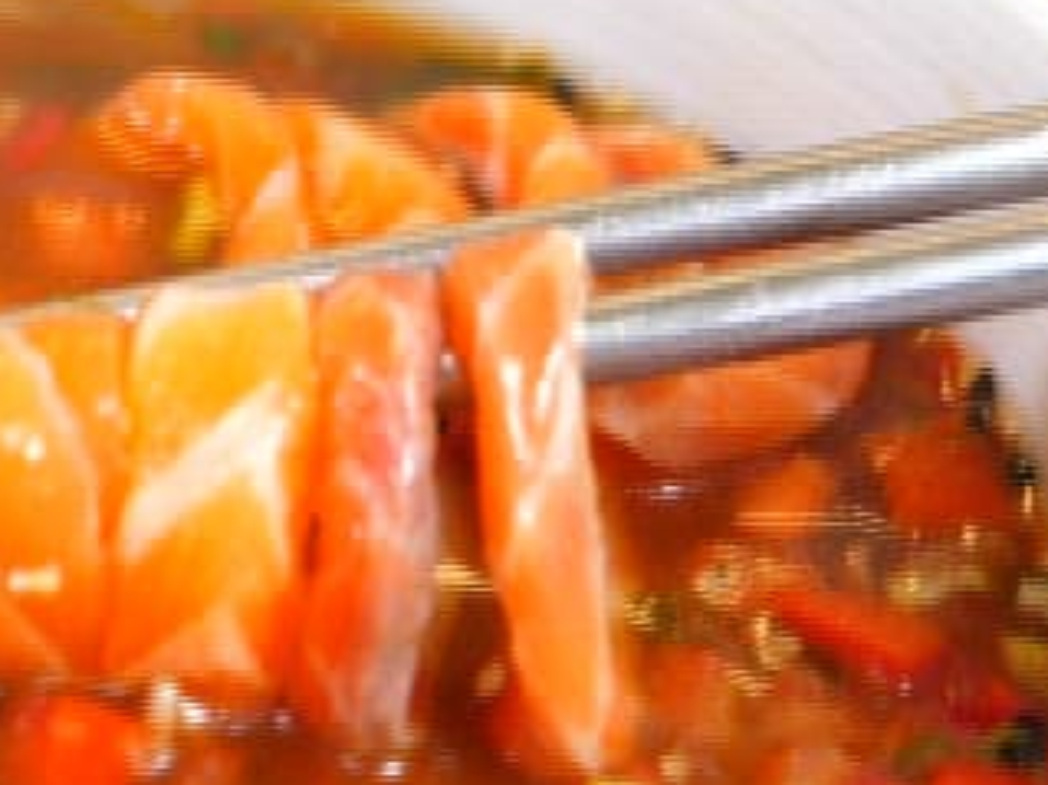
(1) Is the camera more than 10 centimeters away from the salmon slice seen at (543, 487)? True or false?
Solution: True.
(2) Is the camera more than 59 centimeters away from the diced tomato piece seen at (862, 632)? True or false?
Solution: False.
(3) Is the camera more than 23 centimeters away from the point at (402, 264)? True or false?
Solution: True.
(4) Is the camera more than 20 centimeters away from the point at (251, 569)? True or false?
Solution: True.
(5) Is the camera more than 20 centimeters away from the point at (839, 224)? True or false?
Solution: True.
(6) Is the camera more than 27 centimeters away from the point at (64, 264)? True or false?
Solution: True.
